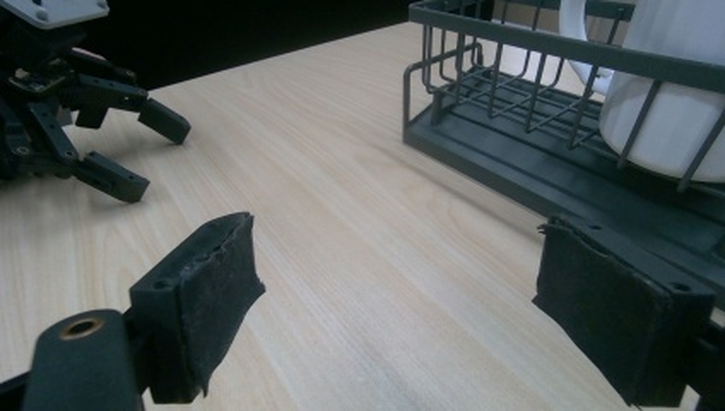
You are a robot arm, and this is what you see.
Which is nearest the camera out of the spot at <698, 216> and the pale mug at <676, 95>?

That would be the pale mug at <676, 95>.

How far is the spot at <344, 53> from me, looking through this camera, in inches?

About 19.5 in.

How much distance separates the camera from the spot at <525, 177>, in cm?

It's 24.0 cm away.

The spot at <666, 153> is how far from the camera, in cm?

Around 17.3 cm.

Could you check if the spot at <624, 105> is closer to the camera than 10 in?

Yes.

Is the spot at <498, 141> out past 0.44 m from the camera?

No.

